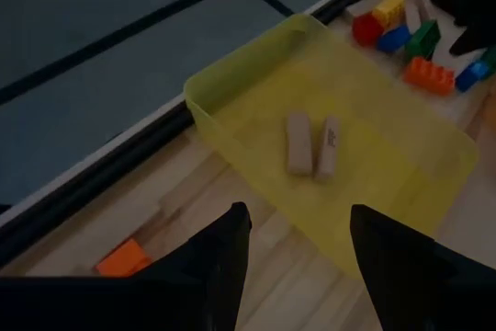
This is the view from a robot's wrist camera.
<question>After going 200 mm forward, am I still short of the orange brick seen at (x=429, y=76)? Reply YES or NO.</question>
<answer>YES.</answer>
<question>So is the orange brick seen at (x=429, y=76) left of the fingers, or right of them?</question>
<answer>Looks like right.</answer>
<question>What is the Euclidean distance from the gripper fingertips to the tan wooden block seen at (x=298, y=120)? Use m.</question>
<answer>0.242 m.</answer>
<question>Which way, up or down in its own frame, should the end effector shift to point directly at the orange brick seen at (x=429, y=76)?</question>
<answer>Move the gripper up.</answer>
